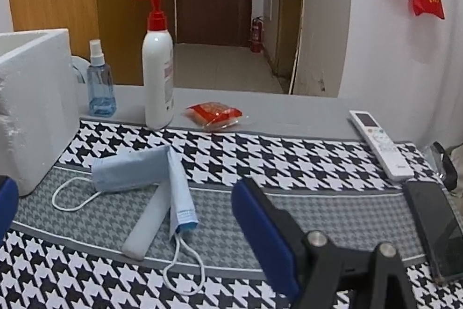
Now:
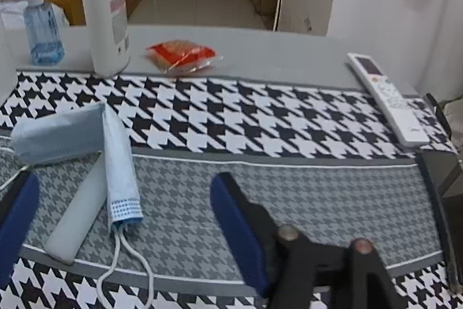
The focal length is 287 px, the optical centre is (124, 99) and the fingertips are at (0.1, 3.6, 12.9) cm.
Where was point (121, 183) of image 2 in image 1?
[183, 198]
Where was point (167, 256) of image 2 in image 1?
[213, 253]
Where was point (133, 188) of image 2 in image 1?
[191, 203]
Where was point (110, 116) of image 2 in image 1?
[173, 155]
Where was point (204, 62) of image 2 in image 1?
[233, 120]
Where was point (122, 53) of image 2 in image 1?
[169, 110]
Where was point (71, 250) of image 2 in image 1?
[141, 250]
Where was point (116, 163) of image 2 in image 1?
[179, 185]
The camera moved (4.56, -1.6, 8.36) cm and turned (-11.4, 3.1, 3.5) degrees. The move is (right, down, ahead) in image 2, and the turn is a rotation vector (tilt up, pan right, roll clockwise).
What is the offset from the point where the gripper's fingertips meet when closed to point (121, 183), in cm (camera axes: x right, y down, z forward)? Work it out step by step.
Match in image 1: (183, 198)
Lens distortion: too large to triangulate
Depth ≈ 17.6 cm
Right of the camera = (x − centre x) × depth / focal length = (121 − 124) × 17.6 / 287 = -0.2 cm
Down from the camera = (y − centre y) × depth / focal length = (183 − 99) × 17.6 / 287 = 5.2 cm
Offset = (right, down, depth) − fingertips = (-0.2, 5.2, 17.6) − (0.1, 3.6, 12.9) = (-0.3, 1.6, 4.7) cm
Between the fingers? no
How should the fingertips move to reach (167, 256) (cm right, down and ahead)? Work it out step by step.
Match in image 1: (213, 253)
Lens distortion: too large to triangulate
Depth ≈ 16.8 cm
Right of the camera ≈ 2.9 cm
Down from the camera ≈ 10.4 cm
Offset = (right, down, depth) − fingertips = (2.9, 10.4, 16.8) − (0.1, 3.6, 12.9) = (2.8, 6.8, 3.9) cm
Between the fingers? no
